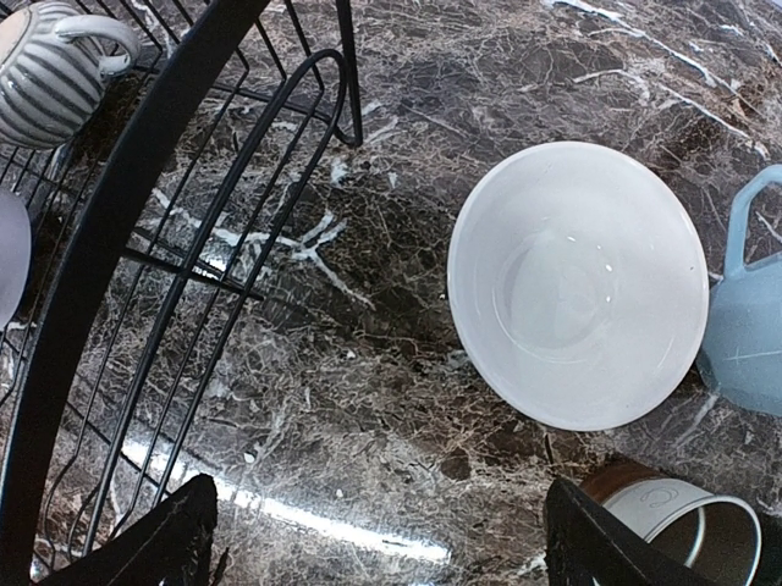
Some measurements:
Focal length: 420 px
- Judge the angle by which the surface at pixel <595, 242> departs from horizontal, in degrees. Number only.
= 69
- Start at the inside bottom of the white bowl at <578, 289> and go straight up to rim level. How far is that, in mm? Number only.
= 50
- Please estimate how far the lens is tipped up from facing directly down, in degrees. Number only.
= 8
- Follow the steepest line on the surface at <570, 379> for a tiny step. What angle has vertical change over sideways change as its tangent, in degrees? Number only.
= 69
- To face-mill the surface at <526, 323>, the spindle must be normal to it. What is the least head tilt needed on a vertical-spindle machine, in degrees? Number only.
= 9
